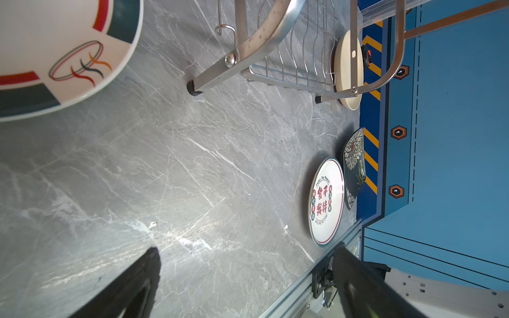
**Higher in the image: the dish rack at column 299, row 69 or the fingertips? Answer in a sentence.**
In the image, the dish rack at column 299, row 69 appears higher than the fingertips.

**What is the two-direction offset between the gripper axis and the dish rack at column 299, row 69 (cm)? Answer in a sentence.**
The in-plane displacement from the gripper axis to the dish rack at column 299, row 69 amounts to 10.9 cm to the right and 7.3 cm up.

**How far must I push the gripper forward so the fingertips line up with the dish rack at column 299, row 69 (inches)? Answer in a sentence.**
The forward offset of the dish rack at column 299, row 69 from the gripper's fingertips along the approach axis is 13.1 in.

